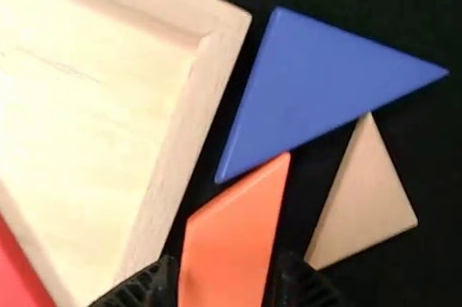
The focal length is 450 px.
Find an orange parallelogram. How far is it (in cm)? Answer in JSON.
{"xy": [228, 229], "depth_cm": 13.0}
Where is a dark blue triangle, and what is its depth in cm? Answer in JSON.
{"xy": [312, 80], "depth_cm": 12.0}
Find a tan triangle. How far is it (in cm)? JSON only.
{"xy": [362, 194], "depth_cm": 12.9}
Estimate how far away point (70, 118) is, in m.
0.126
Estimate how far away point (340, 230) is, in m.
0.132
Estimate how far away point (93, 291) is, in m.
0.140
